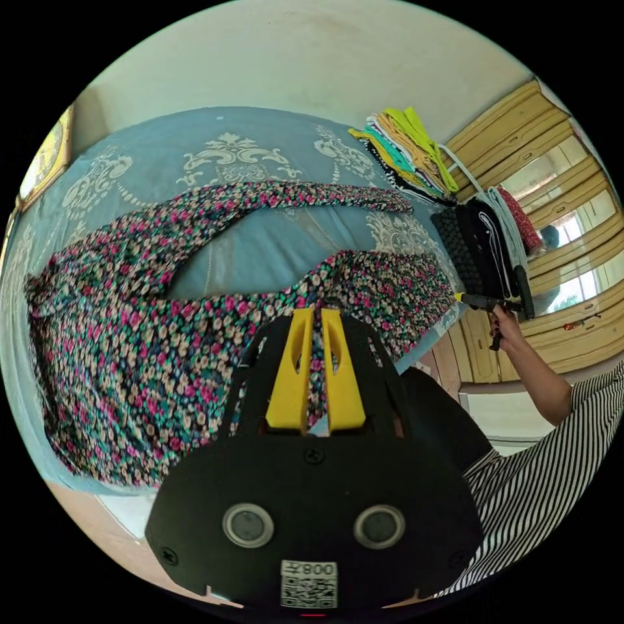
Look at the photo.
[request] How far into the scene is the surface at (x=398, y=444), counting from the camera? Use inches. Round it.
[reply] 2 inches.
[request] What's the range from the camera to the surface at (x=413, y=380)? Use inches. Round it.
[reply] 19 inches.
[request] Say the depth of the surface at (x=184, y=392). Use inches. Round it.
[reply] 10 inches.
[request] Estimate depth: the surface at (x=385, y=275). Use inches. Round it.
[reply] 19 inches.
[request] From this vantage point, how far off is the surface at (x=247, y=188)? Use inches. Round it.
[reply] 15 inches.
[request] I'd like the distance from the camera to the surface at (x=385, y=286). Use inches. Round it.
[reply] 19 inches.
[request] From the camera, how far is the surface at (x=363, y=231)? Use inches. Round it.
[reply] 21 inches.
